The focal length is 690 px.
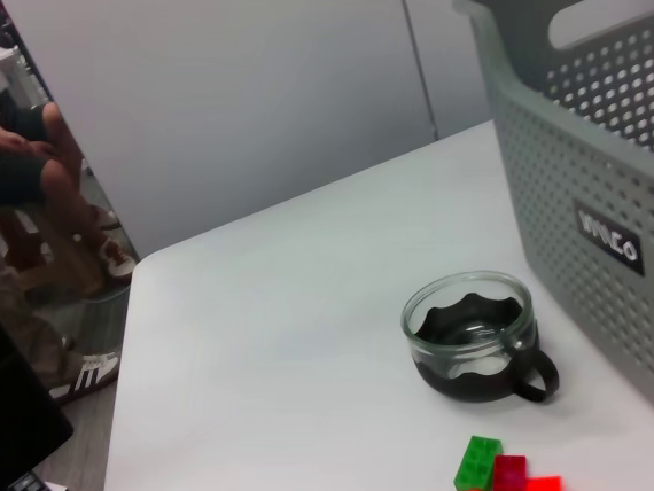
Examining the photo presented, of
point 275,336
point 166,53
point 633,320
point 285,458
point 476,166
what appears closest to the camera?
point 633,320

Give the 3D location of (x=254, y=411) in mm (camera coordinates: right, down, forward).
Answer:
(-49, 112, 468)

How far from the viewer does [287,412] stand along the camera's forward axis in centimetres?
45.6

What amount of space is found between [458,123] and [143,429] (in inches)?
21.18

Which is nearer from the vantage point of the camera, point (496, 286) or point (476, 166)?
point (496, 286)

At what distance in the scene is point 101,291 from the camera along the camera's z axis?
7.621 feet

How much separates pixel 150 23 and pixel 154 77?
0.06m

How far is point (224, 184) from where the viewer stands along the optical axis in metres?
0.88

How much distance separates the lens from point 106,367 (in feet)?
6.32

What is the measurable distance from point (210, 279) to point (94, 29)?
0.34 m

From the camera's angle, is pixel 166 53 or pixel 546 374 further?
pixel 166 53

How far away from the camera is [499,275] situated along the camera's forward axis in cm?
43.1

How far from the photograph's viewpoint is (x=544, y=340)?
43.6 cm

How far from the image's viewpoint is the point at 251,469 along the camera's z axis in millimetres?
423

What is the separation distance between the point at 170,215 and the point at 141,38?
0.22 metres

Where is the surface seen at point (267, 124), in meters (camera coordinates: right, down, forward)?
(-0.072, -0.147, 0.846)

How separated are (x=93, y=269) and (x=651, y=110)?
80.71 inches

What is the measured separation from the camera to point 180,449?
45.9cm

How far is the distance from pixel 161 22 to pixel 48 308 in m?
1.85

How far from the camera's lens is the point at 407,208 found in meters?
0.64

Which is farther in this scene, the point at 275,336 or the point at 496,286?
the point at 275,336

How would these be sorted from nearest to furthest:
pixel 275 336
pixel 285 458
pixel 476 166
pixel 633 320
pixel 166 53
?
pixel 633 320 → pixel 285 458 → pixel 275 336 → pixel 476 166 → pixel 166 53

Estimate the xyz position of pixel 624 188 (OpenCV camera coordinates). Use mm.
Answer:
(119, -23, 283)
